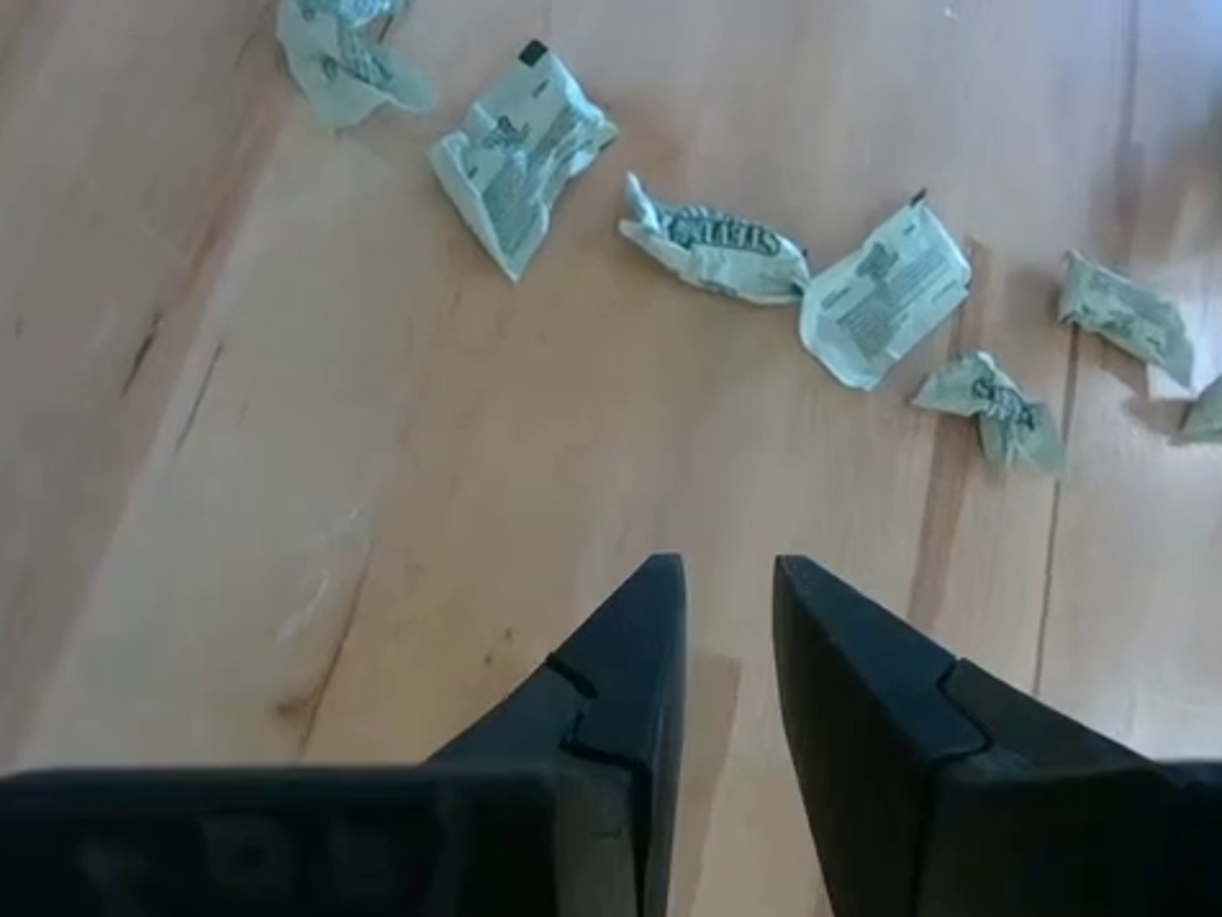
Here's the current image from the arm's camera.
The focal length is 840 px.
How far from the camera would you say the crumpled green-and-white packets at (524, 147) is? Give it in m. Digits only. 0.194
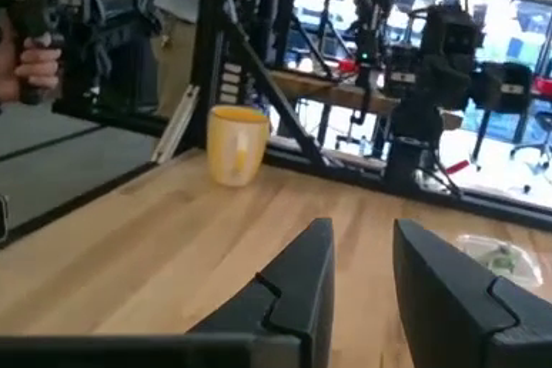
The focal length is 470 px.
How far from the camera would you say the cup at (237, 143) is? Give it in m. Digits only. 0.640
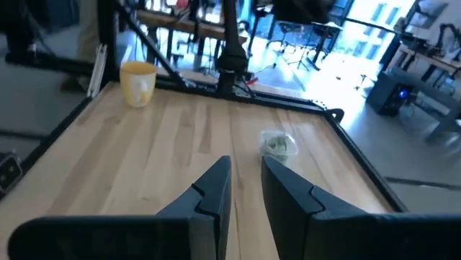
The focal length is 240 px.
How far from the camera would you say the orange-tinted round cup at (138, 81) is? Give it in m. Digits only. 0.571
